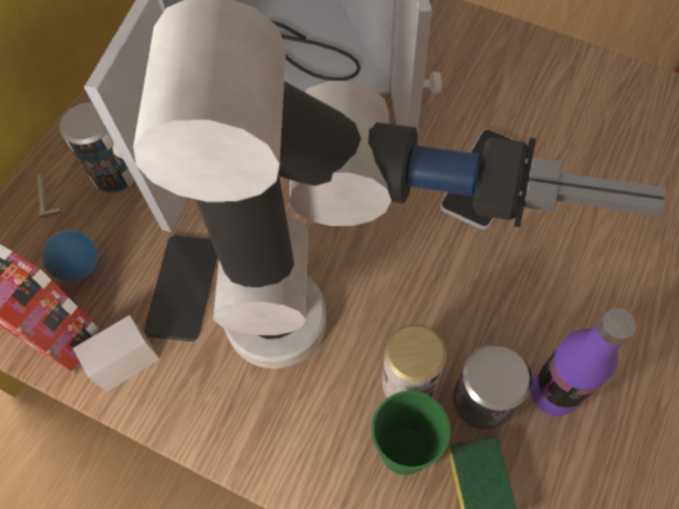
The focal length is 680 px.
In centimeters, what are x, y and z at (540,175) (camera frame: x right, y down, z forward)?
(18.5, -7.3, 62.3)

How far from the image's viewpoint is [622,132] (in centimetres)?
99.2

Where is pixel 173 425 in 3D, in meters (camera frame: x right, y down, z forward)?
(-0.199, 0.205, 0.816)

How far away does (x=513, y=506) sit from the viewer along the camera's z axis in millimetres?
732

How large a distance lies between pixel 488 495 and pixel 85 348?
490 mm

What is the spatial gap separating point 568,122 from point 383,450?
0.56 meters

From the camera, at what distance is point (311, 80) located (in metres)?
1.04

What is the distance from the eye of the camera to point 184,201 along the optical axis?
0.95m

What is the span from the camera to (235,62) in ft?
1.49

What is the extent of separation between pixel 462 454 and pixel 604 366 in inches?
7.66

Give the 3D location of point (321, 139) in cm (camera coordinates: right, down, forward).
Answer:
(-1.5, -9.4, 56.2)

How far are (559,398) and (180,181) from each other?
0.49 meters

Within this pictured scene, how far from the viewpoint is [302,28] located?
109.4cm

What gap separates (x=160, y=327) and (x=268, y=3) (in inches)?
22.60

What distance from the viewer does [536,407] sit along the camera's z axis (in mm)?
811

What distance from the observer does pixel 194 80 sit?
17.35 inches

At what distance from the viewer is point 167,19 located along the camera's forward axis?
47.7 centimetres
